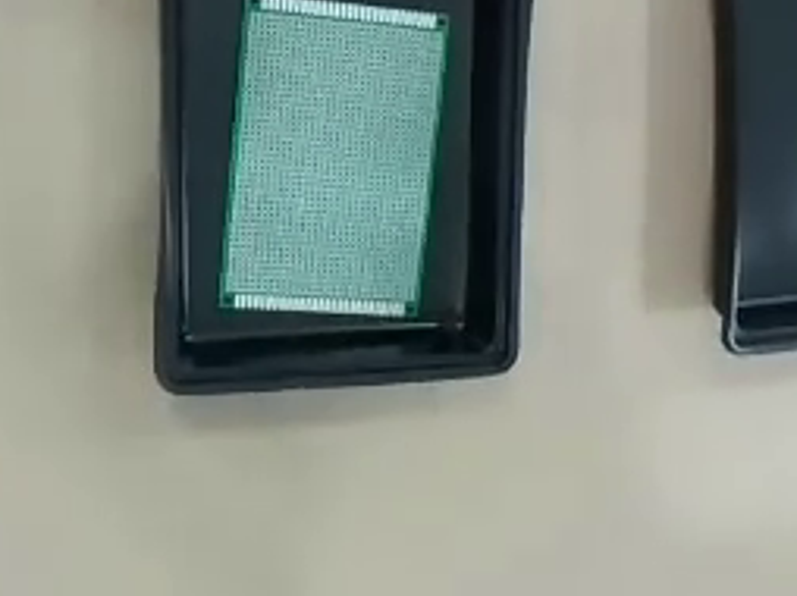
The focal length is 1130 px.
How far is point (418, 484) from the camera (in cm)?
47.2
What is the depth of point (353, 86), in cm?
42.3
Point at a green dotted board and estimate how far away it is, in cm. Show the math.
Position in the image: (343, 79)
Endpoints: (318, 313), (347, 4)
Span in the image = √((347 − 318)² + (313 − 4)²) = 310 px
Real span ≈ 12.0 cm
Depth = focal length × real span ÷ span in the image = 1130 × 12.0 ÷ 310 = 43.7 cm
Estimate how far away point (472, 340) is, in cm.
44.0
